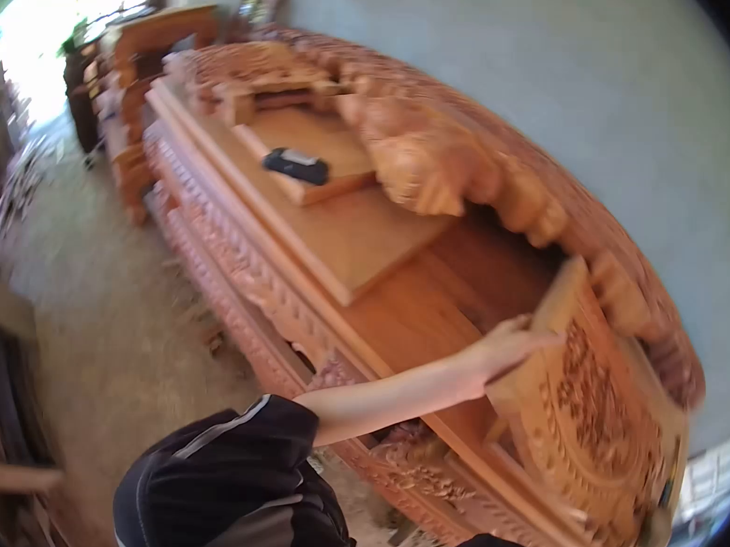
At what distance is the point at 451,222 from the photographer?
565 mm

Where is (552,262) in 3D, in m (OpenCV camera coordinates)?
(0.455, -0.029, 0.591)

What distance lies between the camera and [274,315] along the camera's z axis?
0.543m

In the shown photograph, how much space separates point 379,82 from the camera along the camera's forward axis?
1.807ft

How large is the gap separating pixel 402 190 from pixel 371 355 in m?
0.239

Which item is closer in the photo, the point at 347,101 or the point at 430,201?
the point at 430,201

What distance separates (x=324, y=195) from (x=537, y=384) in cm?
40.1

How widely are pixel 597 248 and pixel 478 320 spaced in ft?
1.038

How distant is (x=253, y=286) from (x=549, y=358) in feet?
1.752

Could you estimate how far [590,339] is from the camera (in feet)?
1.259

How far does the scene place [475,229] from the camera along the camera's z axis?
570 mm

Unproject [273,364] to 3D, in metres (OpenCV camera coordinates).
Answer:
(-0.280, 0.278, 0.818)

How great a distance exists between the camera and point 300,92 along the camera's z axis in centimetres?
55.7

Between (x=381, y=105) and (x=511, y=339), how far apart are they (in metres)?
0.430

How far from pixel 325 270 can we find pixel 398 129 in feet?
0.906

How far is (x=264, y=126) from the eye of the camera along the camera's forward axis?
1.752 ft

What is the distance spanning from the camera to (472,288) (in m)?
0.493

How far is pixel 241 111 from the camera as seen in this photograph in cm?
45.0

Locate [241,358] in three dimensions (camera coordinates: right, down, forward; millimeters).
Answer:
(-726, 502, 1533)
